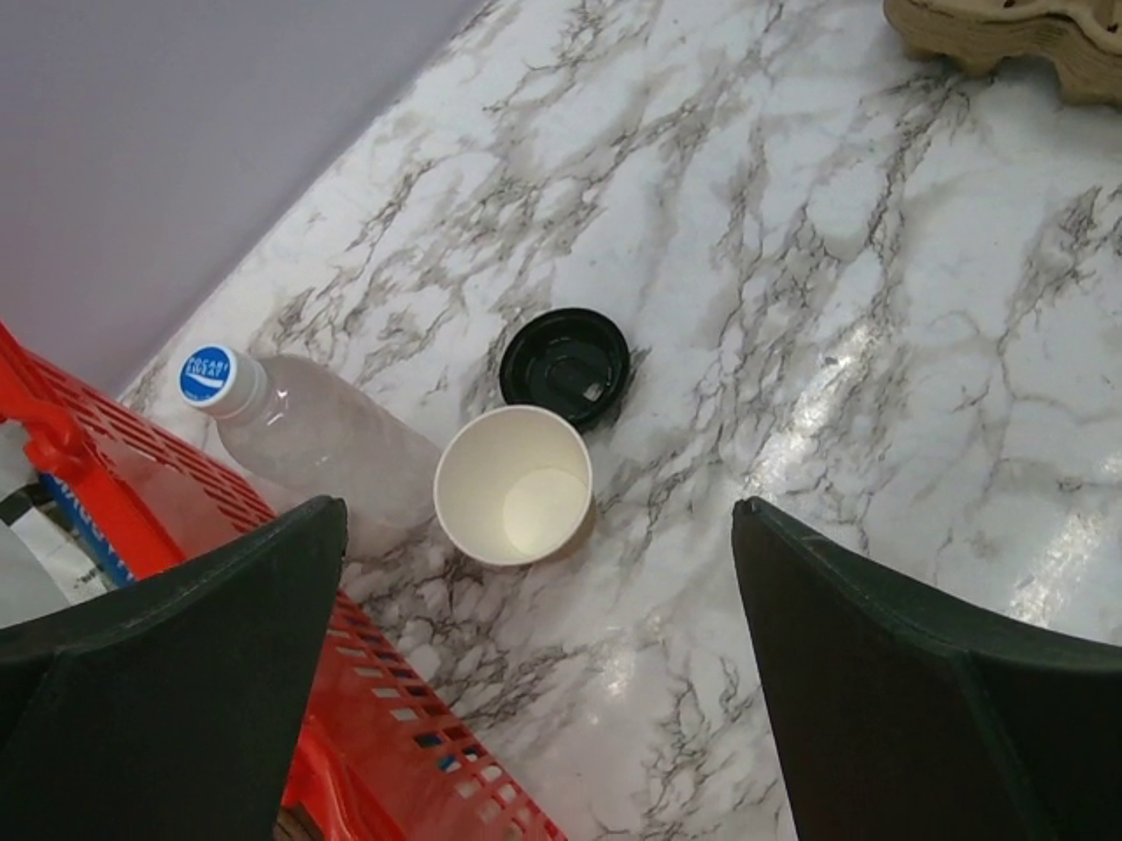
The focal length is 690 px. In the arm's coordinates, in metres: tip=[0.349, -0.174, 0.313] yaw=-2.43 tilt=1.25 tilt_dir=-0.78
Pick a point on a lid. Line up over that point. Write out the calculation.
Lid: pixel (567, 363)
Going straight down, the gripper lands at: (665, 628)
Offset right in the image ~ -0.057 m
Offset up in the image ~ 0.177 m
Image right, in the arm's axes = (cos(yaw), sin(yaw)) = (cos(-2.43), sin(-2.43)) = (-0.757, -0.653)
Image up, in the arm's axes = (-sin(yaw), cos(yaw)) = (0.653, -0.757)
Move = offset right * image right + offset up * image up = -0.057 * (-0.757, -0.653) + 0.177 * (0.653, -0.757) = (0.159, -0.097) m
New position = tip + move = (0.349, -0.174) + (0.159, -0.097) = (0.508, -0.271) m
Length of the move = sqrt(0.159**2 + (-0.097)**2) = 0.186 m
Lined up before moving (within 0.02 m)? 0.186 >= 0.02, so no
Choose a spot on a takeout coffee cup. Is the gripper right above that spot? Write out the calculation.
Takeout coffee cup: pixel (512, 489)
Going straight down, the gripper lands at: (665, 628)
Offset right in the image ~ -0.096 m
Offset up in the image ~ 0.091 m
Image right, in the arm's axes = (cos(yaw), sin(yaw)) = (cos(-2.43), sin(-2.43)) = (-0.757, -0.653)
Image up, in the arm's axes = (-sin(yaw), cos(yaw)) = (0.653, -0.757)
Move = offset right * image right + offset up * image up = -0.096 * (-0.757, -0.653) + 0.091 * (0.653, -0.757) = (0.132, -0.006) m
New position = tip + move = (0.349, -0.174) + (0.132, -0.006) = (0.481, -0.180) m
Length of the move = sqrt(0.132**2 + (-0.006)**2) = 0.132 m
Lined up (within 0.02 m)? 0.132 >= 0.02, so no
